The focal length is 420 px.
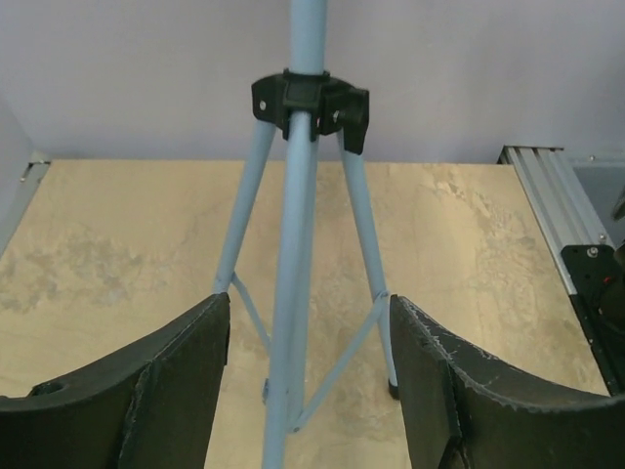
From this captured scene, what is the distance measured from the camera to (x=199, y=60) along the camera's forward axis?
0.549 m

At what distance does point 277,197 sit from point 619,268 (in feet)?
1.491

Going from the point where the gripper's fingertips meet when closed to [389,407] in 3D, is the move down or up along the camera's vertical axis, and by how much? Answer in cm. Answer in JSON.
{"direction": "down", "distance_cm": 15.2}

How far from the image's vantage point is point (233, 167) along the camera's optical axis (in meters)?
0.634

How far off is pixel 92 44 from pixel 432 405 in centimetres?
60.4

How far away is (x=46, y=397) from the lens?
0.221 feet

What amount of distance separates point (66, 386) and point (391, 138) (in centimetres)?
61.8

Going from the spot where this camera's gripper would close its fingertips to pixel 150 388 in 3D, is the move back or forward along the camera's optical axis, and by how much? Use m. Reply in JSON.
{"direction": "back", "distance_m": 0.065}

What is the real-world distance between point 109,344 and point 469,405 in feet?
1.556

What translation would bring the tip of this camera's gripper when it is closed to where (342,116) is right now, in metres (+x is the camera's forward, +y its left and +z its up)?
(0.075, -0.017, 0.088)

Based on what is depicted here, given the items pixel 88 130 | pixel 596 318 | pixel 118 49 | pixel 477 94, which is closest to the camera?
pixel 596 318

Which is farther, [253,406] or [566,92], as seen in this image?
[566,92]

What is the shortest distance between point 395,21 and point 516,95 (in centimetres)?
21.5

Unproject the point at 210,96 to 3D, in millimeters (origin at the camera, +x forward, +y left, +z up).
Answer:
(588, 141, 192)

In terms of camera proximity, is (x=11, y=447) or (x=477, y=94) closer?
(x=11, y=447)

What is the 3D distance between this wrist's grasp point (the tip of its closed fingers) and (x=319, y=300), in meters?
0.355

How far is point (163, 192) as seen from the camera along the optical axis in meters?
0.600

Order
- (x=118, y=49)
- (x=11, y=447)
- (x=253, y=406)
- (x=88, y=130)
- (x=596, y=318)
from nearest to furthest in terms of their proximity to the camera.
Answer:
(x=11, y=447), (x=253, y=406), (x=596, y=318), (x=118, y=49), (x=88, y=130)

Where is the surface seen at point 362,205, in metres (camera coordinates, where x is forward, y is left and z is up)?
(0.278, -0.034, 0.019)

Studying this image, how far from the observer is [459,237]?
560 mm

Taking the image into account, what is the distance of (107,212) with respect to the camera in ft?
1.892

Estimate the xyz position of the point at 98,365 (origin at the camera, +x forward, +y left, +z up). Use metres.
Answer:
(0.090, 0.045, -0.028)

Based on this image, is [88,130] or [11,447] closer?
[11,447]

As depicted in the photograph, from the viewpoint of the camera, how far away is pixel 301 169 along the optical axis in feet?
0.716

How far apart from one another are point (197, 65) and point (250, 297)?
0.309m

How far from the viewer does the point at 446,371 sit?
0.082 metres

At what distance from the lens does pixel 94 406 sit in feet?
0.211
